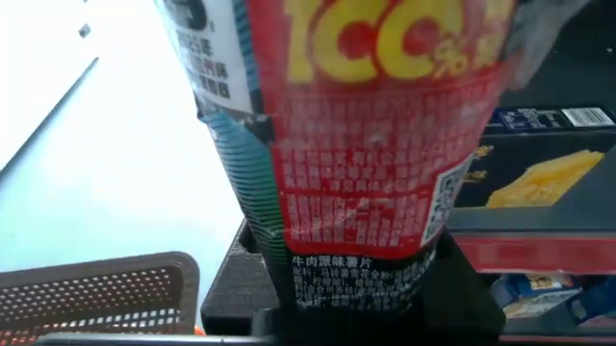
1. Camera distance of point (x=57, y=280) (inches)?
Maybe 13.5 inches.
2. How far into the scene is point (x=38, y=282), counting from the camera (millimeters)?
The camera is 339 millimeters from point (x=38, y=282).
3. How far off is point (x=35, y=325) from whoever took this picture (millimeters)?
Point (x=35, y=325) sits about 370 millimeters away.
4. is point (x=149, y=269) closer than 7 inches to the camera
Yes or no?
No
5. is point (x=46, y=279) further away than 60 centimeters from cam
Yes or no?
No
